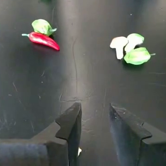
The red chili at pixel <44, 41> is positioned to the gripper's left.
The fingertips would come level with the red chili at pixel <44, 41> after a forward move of 14.9 centimetres.
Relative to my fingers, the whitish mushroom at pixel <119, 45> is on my right.
